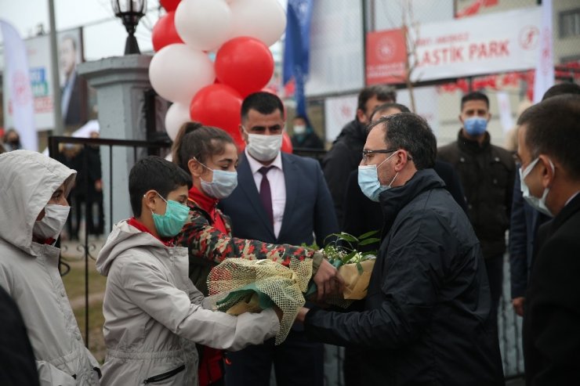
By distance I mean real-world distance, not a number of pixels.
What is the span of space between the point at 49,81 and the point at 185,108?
15983 millimetres

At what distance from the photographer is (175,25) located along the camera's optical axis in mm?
5516

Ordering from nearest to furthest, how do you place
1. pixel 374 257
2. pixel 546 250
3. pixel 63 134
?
pixel 546 250 → pixel 374 257 → pixel 63 134

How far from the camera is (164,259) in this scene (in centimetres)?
308

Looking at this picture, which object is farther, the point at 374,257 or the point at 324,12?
the point at 324,12

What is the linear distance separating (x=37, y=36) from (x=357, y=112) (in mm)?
16585

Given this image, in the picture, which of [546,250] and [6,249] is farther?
[6,249]

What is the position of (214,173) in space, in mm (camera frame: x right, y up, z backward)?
(-397, 103, -3650)

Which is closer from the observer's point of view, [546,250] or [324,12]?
[546,250]

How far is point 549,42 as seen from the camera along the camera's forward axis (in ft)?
31.4

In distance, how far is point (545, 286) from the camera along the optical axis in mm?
1971

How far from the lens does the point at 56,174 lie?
2791 mm

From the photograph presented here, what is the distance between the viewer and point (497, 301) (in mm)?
5617

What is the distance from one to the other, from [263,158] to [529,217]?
1.85 metres

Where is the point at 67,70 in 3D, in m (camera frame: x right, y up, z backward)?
(-5.90, 3.23, -18.42)

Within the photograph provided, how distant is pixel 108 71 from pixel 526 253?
11.4 ft

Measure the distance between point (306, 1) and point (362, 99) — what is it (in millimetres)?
6937

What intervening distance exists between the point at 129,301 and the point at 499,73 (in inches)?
351

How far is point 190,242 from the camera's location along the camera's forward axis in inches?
131

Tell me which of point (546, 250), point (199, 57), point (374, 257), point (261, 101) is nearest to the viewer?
point (546, 250)

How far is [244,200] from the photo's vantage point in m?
4.17

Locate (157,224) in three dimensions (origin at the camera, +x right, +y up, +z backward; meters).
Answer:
(-0.59, -0.14, -3.09)

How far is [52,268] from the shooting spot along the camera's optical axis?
2.87 meters
